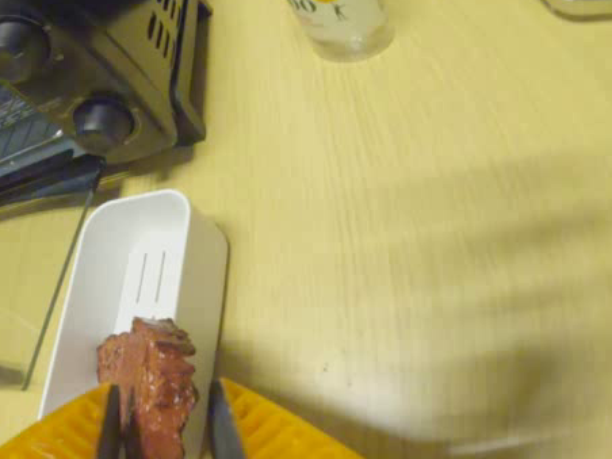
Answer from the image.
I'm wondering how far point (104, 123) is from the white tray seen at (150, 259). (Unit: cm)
9.0 centimetres or so.
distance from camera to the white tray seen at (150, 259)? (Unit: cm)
It's 23.2 centimetres away.
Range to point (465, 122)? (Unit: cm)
22.4 centimetres or so.
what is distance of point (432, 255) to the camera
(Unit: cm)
Its depth is about 19.7 centimetres.
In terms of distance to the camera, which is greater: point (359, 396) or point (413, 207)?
Farther: point (413, 207)
